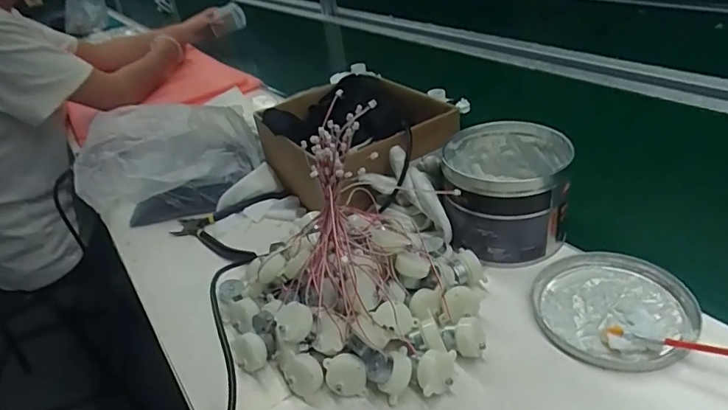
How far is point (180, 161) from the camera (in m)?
0.63
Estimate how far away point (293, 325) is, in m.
0.42
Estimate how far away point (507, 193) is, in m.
0.48
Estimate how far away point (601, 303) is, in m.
0.43
